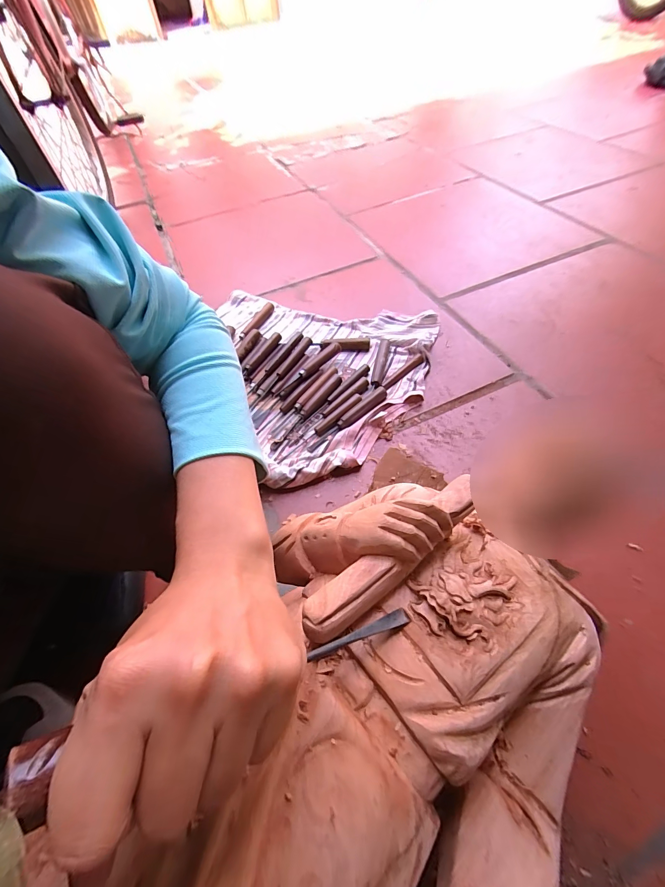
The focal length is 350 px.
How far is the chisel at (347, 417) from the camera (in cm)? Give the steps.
Edges: (315, 434), (386, 393)
Actual span ≈ 14.0 cm
Span in the image = √((386 - 315)² + (434 - 393)²) = 82 px
Depth = focal length × actual span / span in the image = 350 × 14.0 / 82 = 59.8 cm
